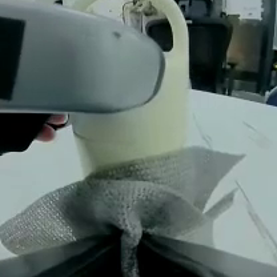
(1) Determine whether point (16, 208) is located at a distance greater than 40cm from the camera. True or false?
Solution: false
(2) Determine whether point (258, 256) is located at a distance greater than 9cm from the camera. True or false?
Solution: true
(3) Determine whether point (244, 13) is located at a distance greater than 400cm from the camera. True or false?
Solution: false
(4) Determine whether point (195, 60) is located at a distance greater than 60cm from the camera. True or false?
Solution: true
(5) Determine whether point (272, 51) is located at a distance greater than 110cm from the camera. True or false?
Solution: true
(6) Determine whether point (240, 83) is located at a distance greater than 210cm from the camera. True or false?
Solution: true
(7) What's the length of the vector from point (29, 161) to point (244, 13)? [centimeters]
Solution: 330.8
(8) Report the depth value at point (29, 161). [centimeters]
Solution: 33.8
